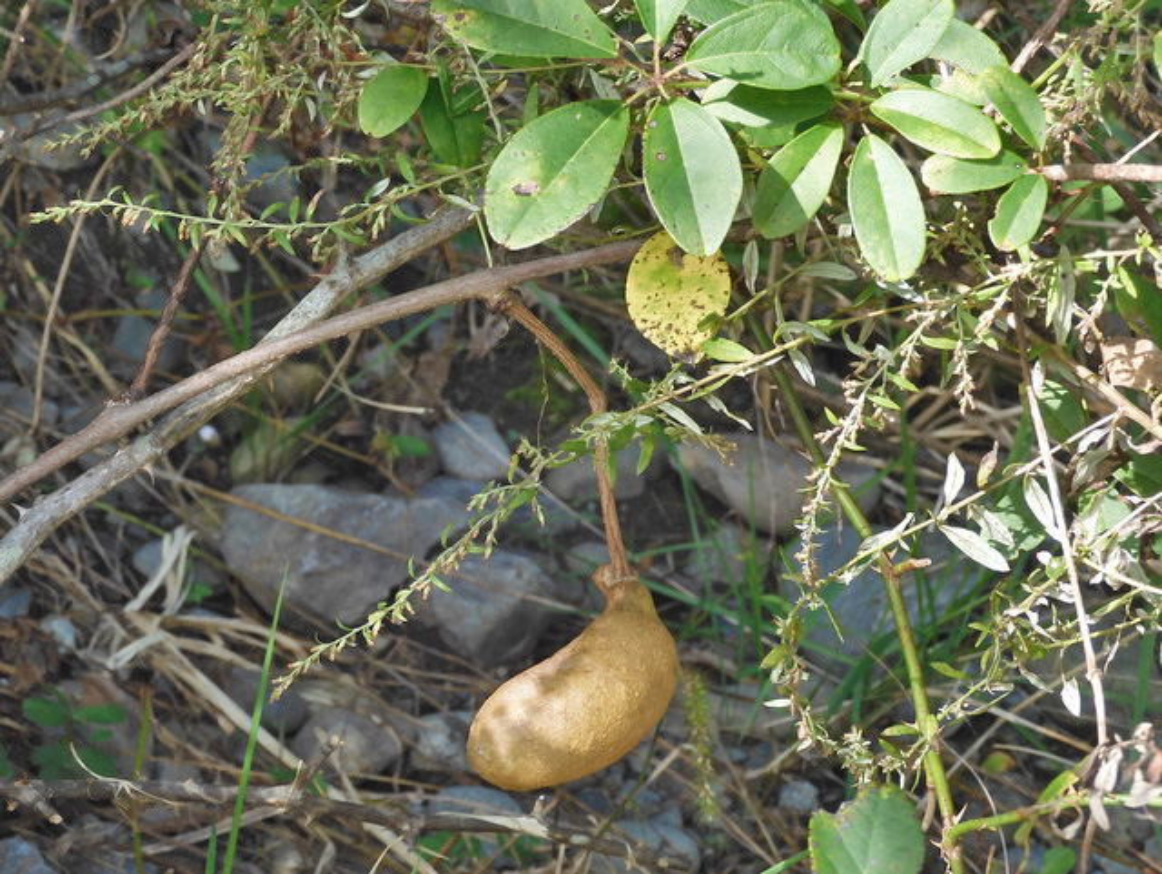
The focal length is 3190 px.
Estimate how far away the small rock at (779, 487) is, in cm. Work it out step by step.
Opposite edges: (676, 452), (875, 507)
Actual span ≈ 9.6 cm
Span in pixels = sqrt((875 - 676)^2 + (507 - 452)^2) = 206 px
Distance = focal length * actual span / span in pixels = 3190 * 9.6 / 206 = 148.7 cm
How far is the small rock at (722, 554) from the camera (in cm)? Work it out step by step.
Opposite edges: (688, 555), (770, 555)
Actual span ≈ 3.7 cm
Span in pixels = 770 - 688 = 82 px
Distance = focal length * actual span / span in pixels = 3190 * 3.7 / 82 = 143.9 cm
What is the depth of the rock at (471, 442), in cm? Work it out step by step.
Opposite edges: (435, 445), (508, 446)
Actual span ≈ 3.5 cm
Span in pixels = sqrt((508 - 435)^2 + (446 - 445)^2) = 73 px
Distance = focal length * actual span / span in pixels = 3190 * 3.5 / 73 = 152.9 cm
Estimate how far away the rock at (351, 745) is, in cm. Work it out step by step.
Opposite edges: (302, 725), (398, 760)
Actual span ≈ 4.5 cm
Span in pixels = sqrt((398 - 302)^2 + (760 - 725)^2) = 102 px
Distance = focal length * actual span / span in pixels = 3190 * 4.5 / 102 = 140.7 cm
